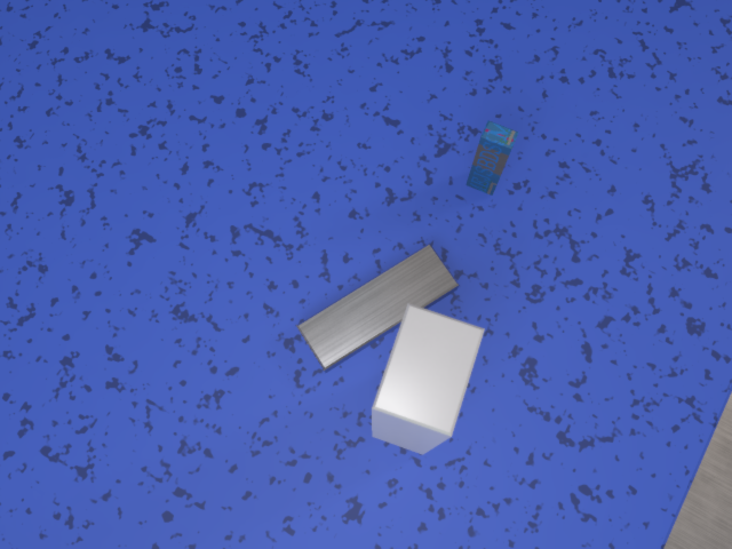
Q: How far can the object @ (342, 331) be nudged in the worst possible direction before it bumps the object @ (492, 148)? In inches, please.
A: approx. 1.5 in
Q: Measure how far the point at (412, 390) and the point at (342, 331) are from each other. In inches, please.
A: approx. 4.7 in
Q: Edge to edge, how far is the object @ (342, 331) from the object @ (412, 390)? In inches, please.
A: approx. 0.6 in
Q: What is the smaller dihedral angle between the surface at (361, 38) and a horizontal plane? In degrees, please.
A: approx. 0 degrees
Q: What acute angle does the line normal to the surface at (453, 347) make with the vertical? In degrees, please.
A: approx. 0 degrees
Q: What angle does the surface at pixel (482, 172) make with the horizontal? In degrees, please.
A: approx. 90 degrees
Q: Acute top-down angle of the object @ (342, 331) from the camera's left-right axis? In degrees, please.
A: approx. 33 degrees
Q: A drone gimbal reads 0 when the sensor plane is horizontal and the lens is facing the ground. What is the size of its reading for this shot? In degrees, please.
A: approx. 17 degrees
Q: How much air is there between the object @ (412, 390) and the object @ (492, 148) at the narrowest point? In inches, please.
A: approx. 3.8 in
